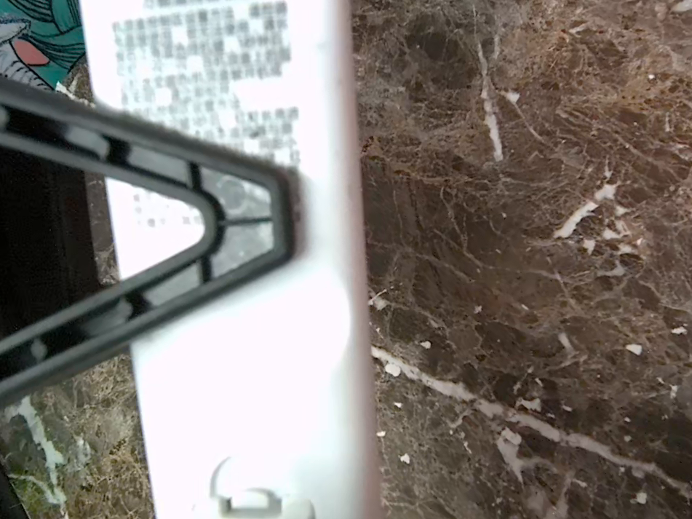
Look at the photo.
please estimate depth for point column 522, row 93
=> 0.296 m
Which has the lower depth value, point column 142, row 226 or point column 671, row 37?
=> point column 142, row 226
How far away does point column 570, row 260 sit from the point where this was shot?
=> 0.246 m
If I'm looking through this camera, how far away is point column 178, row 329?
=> 0.093 m
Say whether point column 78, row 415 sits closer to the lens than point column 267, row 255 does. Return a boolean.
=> false
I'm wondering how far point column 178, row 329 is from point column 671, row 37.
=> 0.310 m
